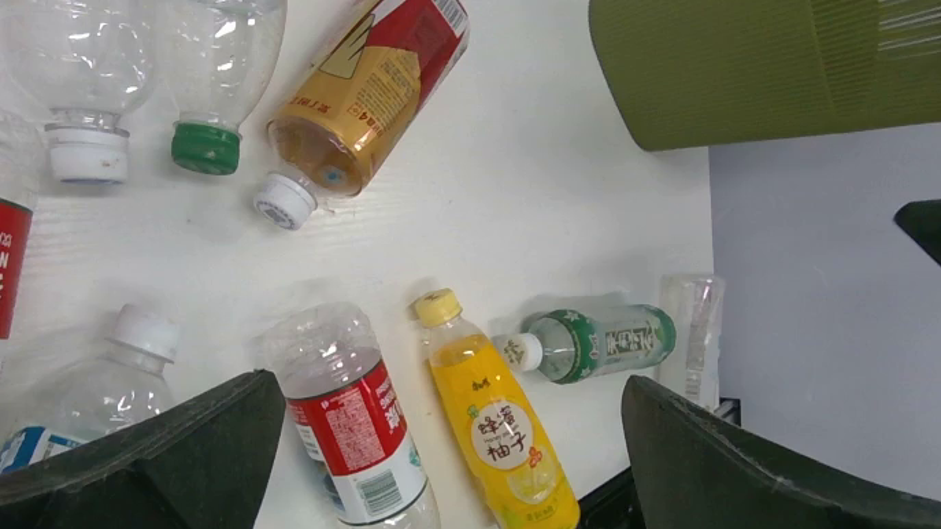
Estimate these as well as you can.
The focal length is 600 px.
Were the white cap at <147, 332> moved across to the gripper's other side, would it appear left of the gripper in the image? no
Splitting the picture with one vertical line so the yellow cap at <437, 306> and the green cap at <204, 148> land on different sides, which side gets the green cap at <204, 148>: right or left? left
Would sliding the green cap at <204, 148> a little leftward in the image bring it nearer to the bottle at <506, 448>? no
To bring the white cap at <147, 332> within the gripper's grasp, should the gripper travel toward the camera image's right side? no
